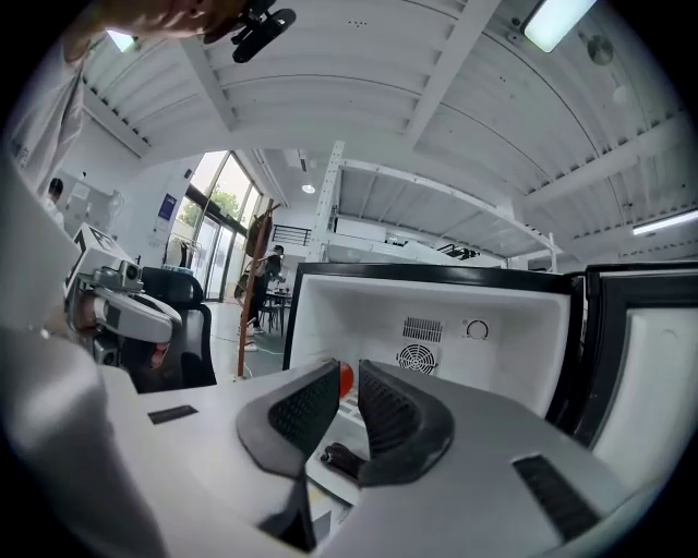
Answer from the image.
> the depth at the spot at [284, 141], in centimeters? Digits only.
134.1
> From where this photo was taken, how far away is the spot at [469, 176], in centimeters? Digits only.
139.1
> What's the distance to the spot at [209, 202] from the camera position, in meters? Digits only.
3.192
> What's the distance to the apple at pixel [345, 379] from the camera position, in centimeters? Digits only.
28.4
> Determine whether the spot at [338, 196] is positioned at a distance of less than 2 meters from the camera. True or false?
true
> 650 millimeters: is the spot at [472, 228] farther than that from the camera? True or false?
true
